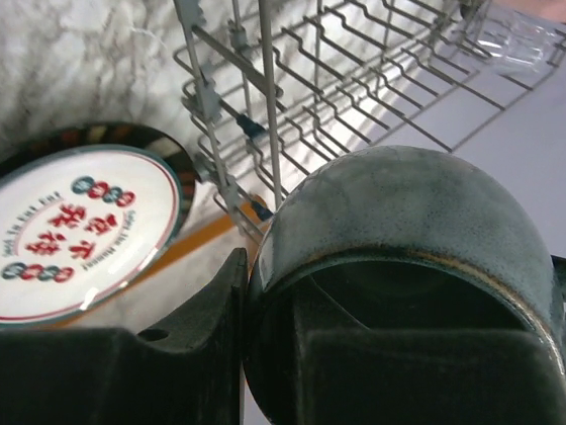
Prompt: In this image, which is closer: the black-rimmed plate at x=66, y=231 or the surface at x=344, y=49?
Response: The black-rimmed plate at x=66, y=231

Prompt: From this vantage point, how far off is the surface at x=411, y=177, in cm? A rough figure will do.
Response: Around 11 centimetres

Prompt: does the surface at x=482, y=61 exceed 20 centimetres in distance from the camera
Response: Yes

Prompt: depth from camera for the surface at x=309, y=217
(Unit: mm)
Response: Around 105 millimetres

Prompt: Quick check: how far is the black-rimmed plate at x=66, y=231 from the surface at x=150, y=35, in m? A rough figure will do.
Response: Around 0.18 metres

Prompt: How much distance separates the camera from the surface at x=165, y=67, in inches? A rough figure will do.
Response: Around 13 inches

